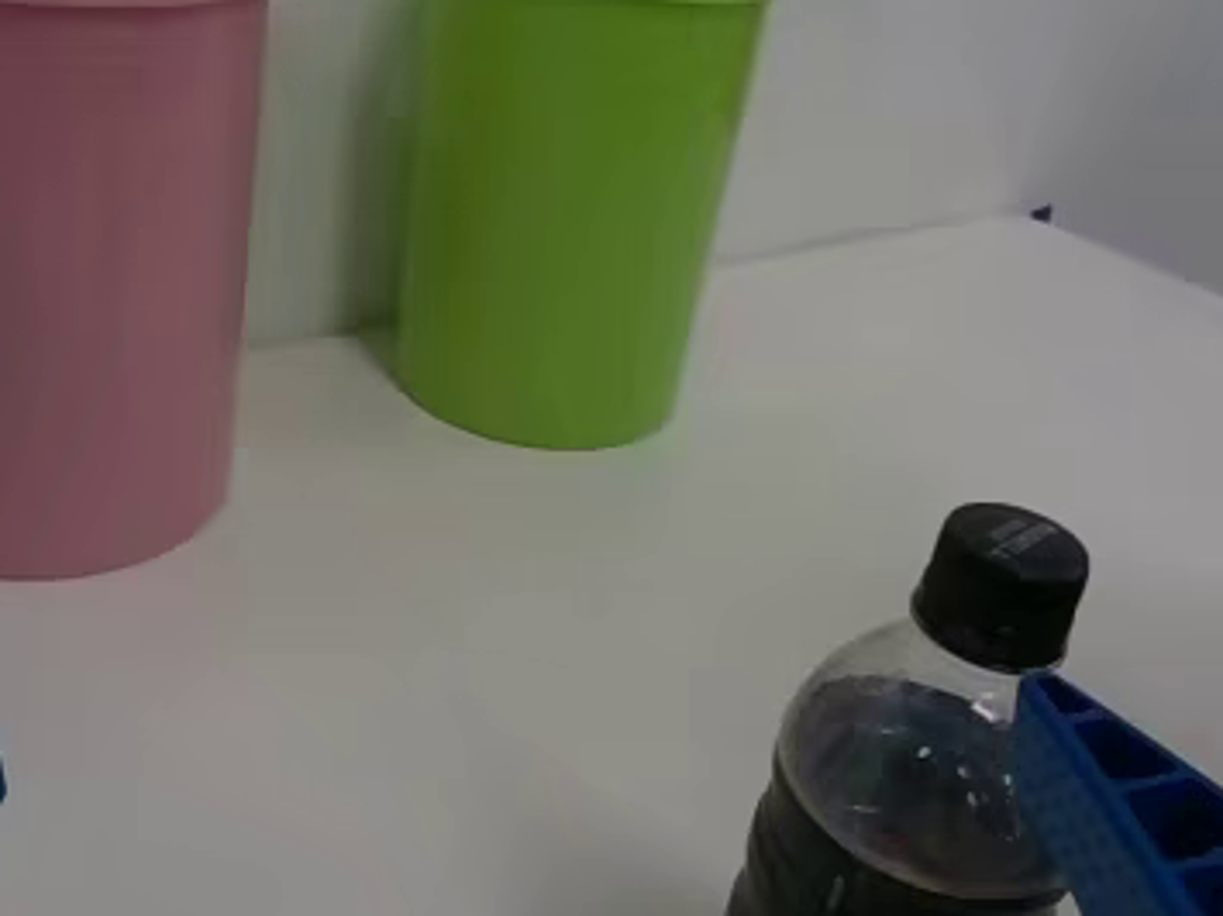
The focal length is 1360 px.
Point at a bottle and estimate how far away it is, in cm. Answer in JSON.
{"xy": [887, 900], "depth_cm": 27.9}
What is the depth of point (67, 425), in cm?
49.3
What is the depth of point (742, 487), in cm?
65.6
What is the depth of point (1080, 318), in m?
0.916
